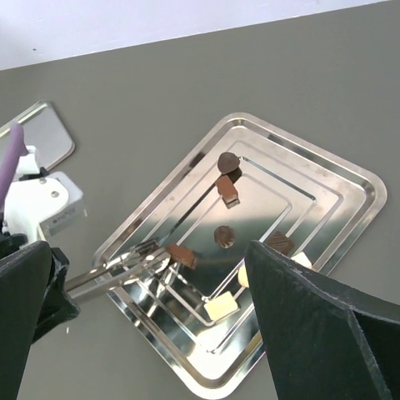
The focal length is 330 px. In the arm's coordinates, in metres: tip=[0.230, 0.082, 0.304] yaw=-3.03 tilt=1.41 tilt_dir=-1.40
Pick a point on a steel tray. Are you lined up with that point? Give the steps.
Steel tray: at (370, 185)
Spot straight below the gripper: (226, 336)
Error right in the image ≈ 0.201 m
Error up in the image ≈ 0.167 m
Image right, in the arm's axes = (cos(yaw), sin(yaw)) = (cos(-3.03), sin(-3.03)) = (-0.994, -0.111)
Image up, in the arm's axes = (-sin(yaw), cos(yaw)) = (0.111, -0.994)
Move = error right × image right + error up × image up = 0.201 × (-0.994, -0.111) + 0.167 × (0.111, -0.994) = (-0.181, -0.188) m
New position = tip + move = (0.230, 0.082) + (-0.181, -0.188) = (0.049, -0.106) m
Distance to move = √((-0.181)² + (-0.188)²) = 0.261 m
Lined up (within 0.02 m)? 0.261 ≥ 0.02, so no
